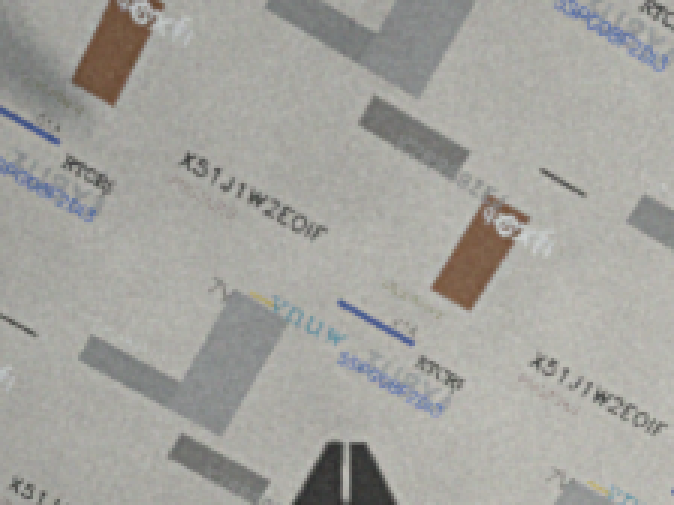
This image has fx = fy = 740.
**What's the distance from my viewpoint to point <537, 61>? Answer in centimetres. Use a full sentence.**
Looking through the camera, point <537, 61> is about 13.6 cm away.

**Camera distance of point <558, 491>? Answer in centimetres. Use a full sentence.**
The depth of point <558, 491> is 15.4 cm.

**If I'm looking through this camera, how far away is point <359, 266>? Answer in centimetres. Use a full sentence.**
The depth of point <359, 266> is 14.6 cm.

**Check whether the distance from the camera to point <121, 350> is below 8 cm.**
Nope

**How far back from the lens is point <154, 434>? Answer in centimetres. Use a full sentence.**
Relative to the camera, point <154, 434> sits at a depth of 15.7 cm.

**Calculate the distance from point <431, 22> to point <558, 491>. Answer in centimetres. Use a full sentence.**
The distance from point <431, 22> to point <558, 491> is 9.8 cm.

